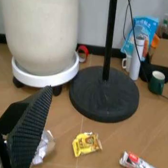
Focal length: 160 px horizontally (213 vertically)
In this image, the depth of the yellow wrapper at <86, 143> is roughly 69.4cm.
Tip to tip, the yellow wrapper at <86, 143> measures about 11.9cm.
